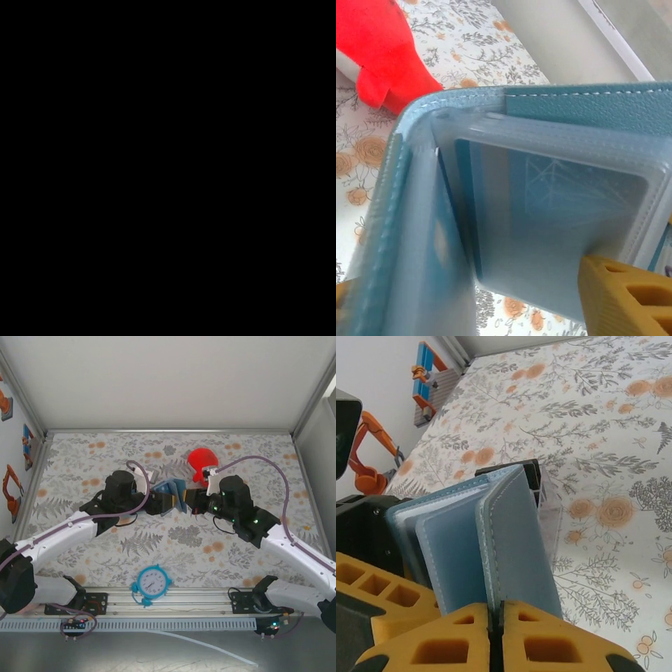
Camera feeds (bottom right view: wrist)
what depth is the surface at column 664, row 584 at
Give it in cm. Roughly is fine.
around 31 cm
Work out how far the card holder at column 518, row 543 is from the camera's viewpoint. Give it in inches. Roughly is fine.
around 5 in
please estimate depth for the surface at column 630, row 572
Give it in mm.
around 328 mm
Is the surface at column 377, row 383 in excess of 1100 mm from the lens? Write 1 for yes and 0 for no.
0
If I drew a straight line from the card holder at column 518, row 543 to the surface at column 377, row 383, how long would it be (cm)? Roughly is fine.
around 72 cm
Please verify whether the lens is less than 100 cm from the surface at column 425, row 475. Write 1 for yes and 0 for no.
1
